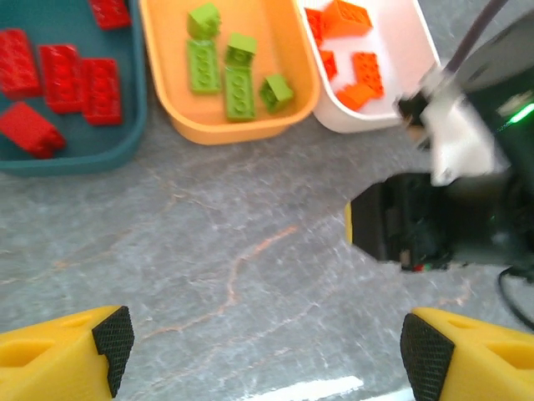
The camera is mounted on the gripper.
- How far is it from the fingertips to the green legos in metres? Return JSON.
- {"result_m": 0.333}
